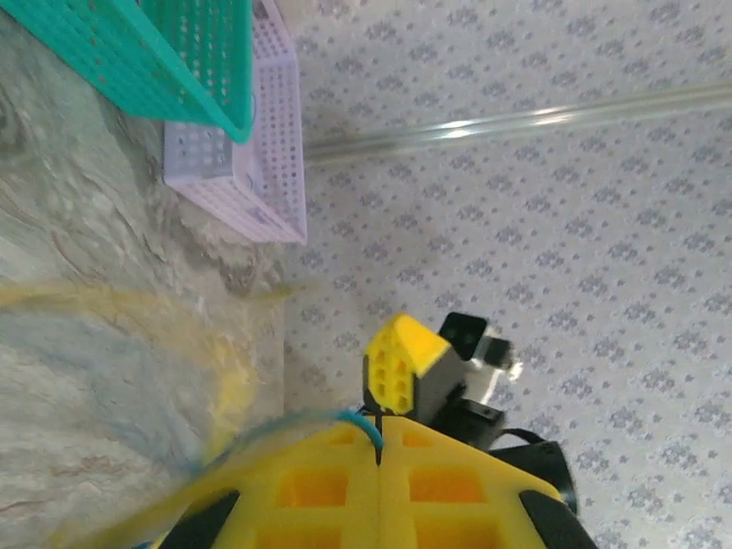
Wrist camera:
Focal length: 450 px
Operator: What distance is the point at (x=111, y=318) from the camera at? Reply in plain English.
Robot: In this image, the depth of the point at (x=111, y=318) is roughly 14.3 inches.
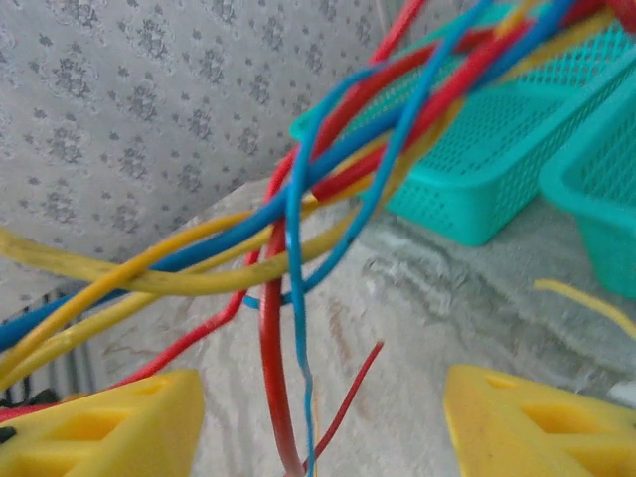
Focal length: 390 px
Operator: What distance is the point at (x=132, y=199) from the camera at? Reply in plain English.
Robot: In this image, the depth of the point at (x=132, y=199) is roughly 23.1 inches.
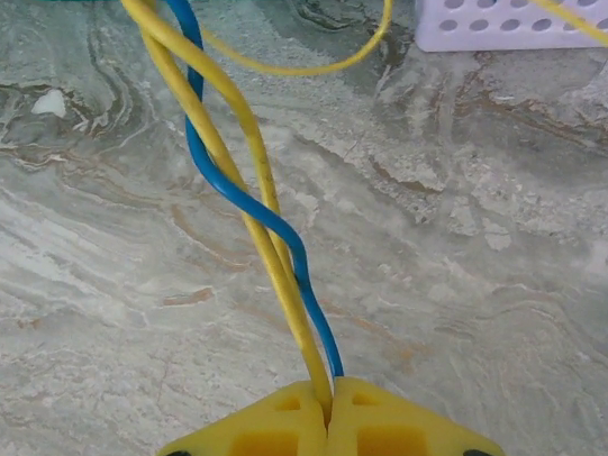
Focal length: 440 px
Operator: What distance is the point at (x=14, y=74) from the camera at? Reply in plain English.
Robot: In this image, the depth of the point at (x=14, y=74) is roughly 10.7 inches.
